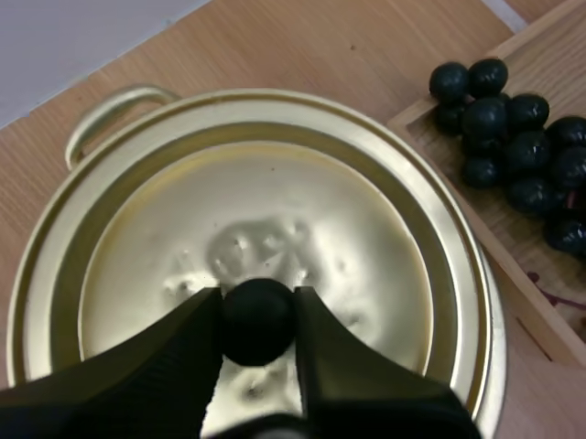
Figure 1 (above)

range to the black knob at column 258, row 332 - 11.3 centimeters
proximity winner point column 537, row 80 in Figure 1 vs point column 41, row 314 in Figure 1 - Point column 41, row 314 in Figure 1
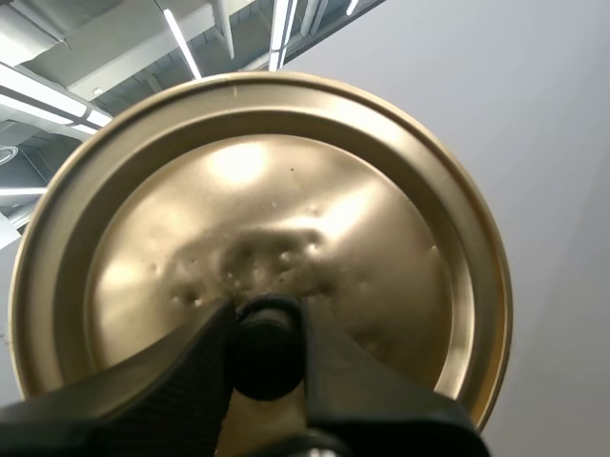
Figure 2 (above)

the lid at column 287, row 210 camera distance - 15.6 centimeters
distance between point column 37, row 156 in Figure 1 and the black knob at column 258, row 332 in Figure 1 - 20.0 centimeters
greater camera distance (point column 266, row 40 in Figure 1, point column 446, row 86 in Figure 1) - Point column 266, row 40 in Figure 1
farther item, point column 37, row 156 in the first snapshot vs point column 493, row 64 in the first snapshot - Point column 37, row 156 in the first snapshot
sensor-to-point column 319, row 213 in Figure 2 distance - 15.7 centimeters
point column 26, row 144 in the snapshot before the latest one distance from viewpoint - 22.2 centimeters
